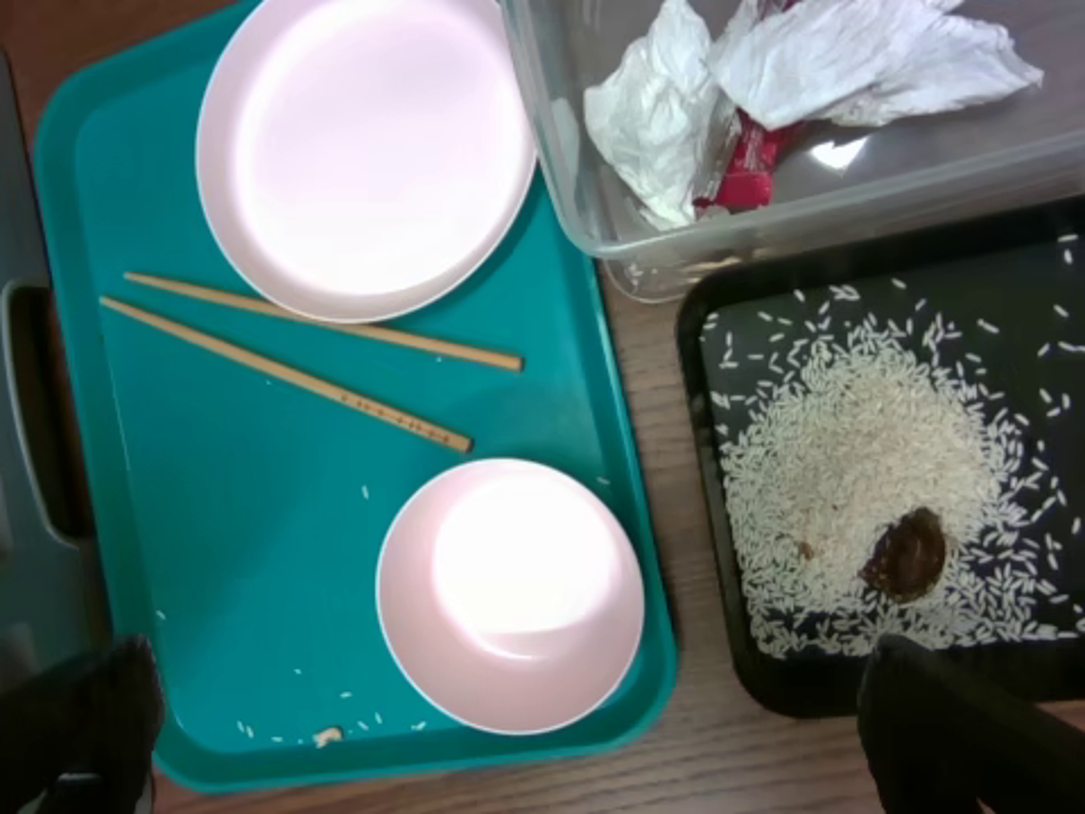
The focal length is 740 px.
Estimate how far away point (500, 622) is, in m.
0.357
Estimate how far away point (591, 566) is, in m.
0.345
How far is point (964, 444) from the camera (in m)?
0.310
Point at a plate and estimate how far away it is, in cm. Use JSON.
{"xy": [365, 139], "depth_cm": 38.0}
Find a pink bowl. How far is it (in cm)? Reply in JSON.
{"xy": [509, 586], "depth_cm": 35.5}
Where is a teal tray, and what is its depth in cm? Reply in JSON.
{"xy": [233, 462], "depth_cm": 40.4}
